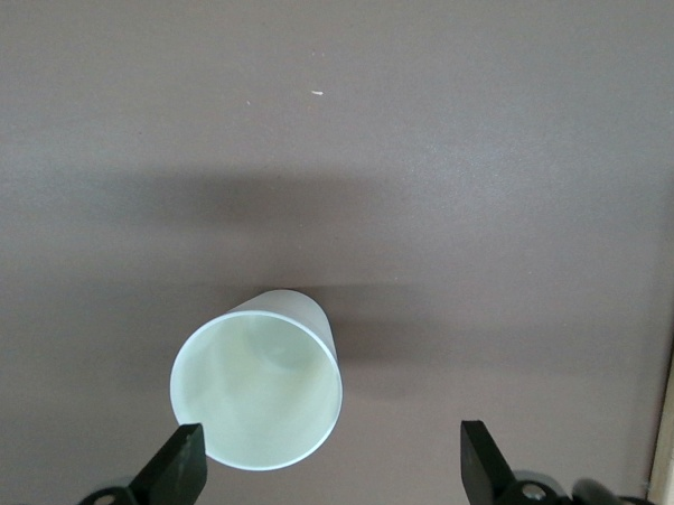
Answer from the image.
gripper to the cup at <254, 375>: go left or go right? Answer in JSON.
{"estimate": "left"}
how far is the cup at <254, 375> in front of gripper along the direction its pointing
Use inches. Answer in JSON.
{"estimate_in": 4}
